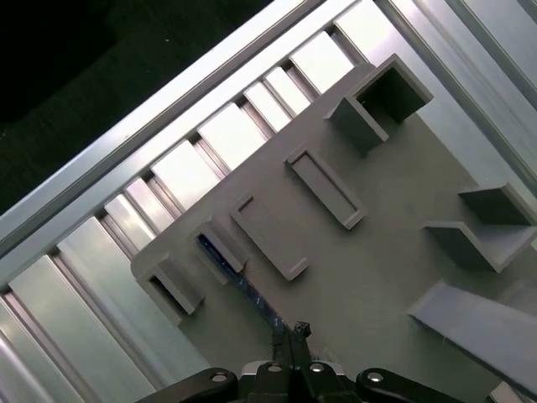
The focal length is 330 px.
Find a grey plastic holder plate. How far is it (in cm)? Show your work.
Position in the image: (312, 170)
Edge pixels: (296, 151), (357, 221)
Size in pixels = √((357 − 296)² + (221 − 151)²) = 93 px
Physical size ≈ 5.7 cm
Depth = focal length × physical size ÷ size in pixels = 330 × 5.7 ÷ 93 = 20.2 cm
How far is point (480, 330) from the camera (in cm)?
15.6
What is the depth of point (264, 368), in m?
0.11
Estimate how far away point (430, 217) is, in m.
0.21
